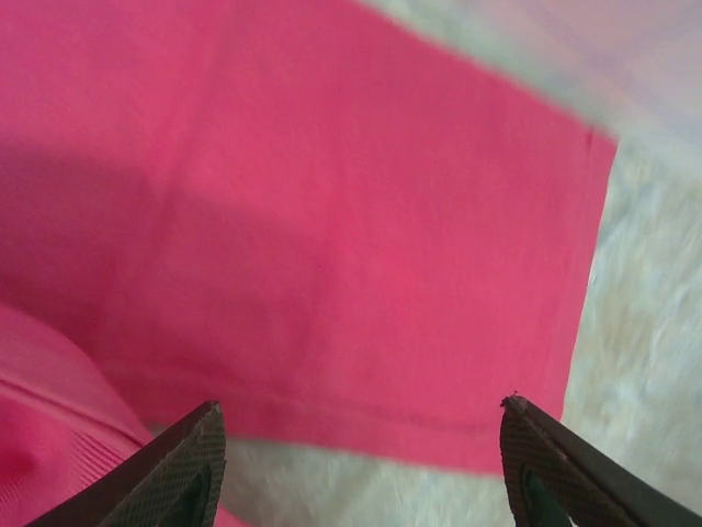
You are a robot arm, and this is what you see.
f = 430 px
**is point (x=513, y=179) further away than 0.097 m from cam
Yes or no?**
yes

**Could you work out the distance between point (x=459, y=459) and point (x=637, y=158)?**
0.218 m

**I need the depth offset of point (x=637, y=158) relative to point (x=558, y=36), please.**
0.060 m

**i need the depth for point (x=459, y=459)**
0.223 m

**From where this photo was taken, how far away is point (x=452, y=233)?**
0.226 m

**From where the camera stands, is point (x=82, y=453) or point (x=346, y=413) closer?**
point (x=82, y=453)

